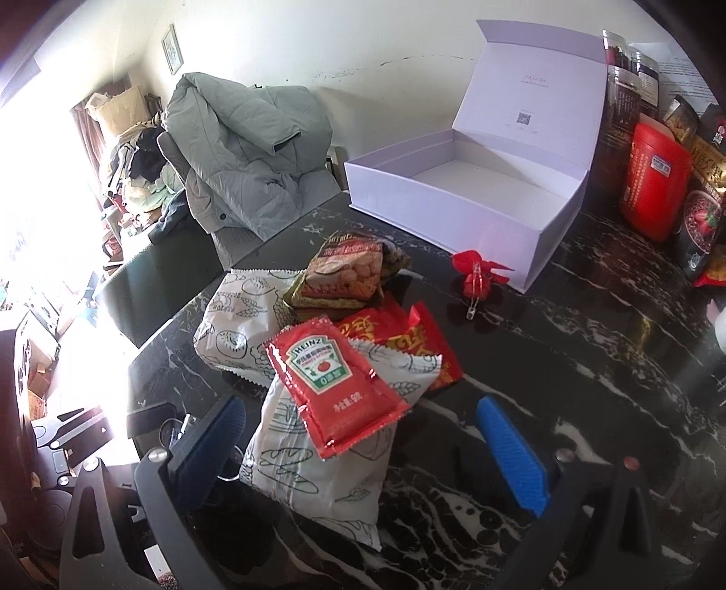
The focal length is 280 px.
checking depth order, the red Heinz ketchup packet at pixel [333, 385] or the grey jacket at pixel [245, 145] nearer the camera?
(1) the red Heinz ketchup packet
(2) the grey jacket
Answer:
(1) the red Heinz ketchup packet
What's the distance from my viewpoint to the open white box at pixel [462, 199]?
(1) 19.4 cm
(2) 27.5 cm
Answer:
(1) 19.4 cm
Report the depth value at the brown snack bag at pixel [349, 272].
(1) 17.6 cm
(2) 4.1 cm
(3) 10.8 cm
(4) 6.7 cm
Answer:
(1) 17.6 cm
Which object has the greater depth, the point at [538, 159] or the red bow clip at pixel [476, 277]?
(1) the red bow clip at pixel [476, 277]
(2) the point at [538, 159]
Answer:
(2) the point at [538, 159]
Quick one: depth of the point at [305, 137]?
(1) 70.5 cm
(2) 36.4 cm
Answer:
(1) 70.5 cm
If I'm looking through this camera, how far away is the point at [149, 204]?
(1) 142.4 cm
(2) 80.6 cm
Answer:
(1) 142.4 cm
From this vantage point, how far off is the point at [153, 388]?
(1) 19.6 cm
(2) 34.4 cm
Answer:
(1) 19.6 cm
